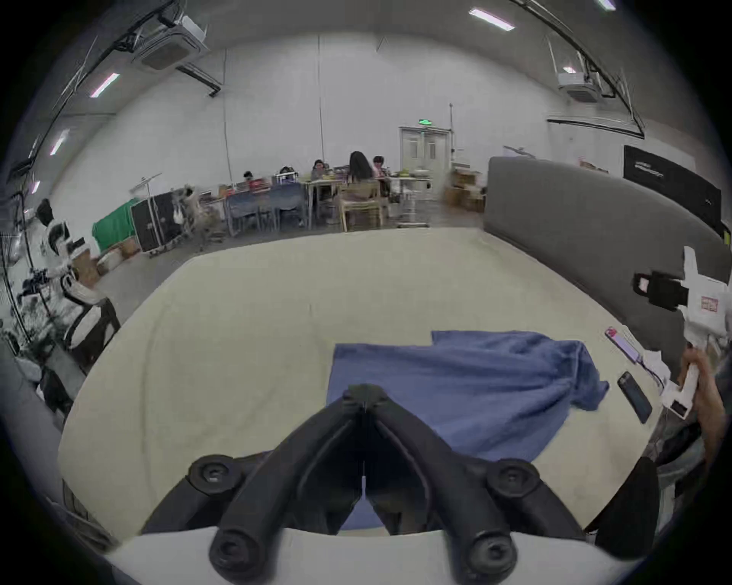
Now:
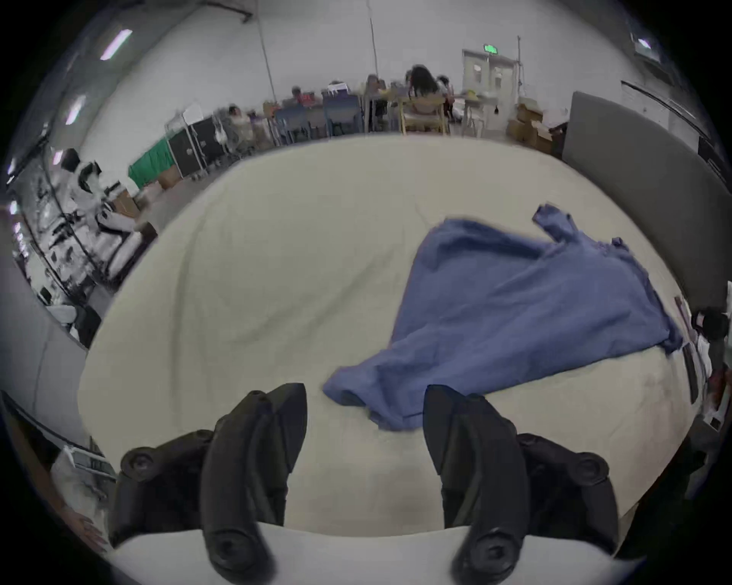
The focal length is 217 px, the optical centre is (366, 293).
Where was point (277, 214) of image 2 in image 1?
[214, 330]
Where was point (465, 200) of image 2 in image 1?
[365, 310]
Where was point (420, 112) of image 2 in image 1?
[358, 196]
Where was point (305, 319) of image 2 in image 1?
[231, 426]
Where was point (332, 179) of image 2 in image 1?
[260, 294]
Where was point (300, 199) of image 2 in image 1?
[233, 315]
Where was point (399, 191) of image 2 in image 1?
[310, 308]
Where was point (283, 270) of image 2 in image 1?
[217, 386]
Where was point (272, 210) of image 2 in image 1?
[210, 325]
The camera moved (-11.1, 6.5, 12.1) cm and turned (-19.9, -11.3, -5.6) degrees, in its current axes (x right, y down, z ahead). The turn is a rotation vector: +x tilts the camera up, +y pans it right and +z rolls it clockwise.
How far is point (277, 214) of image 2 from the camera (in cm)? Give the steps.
Match in image 1: (214, 330)
Lens distortion: too large to triangulate
Estimated depth ≈ 47.4 cm
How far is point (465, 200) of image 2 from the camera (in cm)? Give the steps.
Match in image 1: (365, 310)
Lens distortion: too large to triangulate
Estimated depth ≈ 43.8 cm
